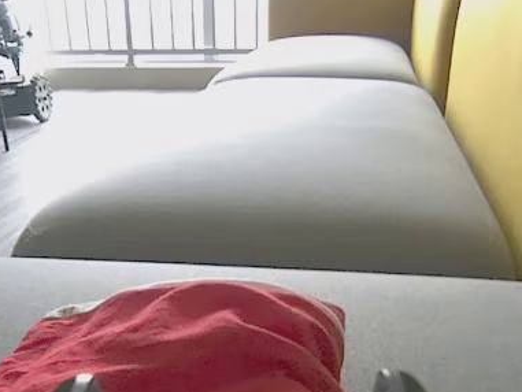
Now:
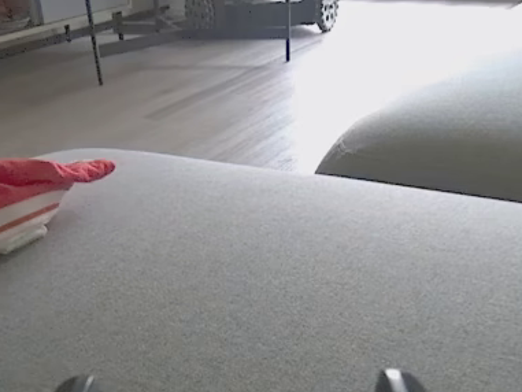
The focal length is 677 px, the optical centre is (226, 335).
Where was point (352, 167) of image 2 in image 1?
[38, 247]
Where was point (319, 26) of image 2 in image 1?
[36, 117]
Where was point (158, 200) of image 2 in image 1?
out of view
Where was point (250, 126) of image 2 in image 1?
out of view
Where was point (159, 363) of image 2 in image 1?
out of view
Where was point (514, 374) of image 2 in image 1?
out of view
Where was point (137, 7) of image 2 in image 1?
out of view
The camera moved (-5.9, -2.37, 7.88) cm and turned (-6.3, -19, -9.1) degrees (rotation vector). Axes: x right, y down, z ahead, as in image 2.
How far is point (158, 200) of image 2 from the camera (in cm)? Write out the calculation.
Match in image 1: out of view, so can't triangulate
Depth ≈ 49.2 cm
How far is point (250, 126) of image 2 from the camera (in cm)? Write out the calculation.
Match in image 1: out of view, so can't triangulate
Depth ≈ 196.5 cm
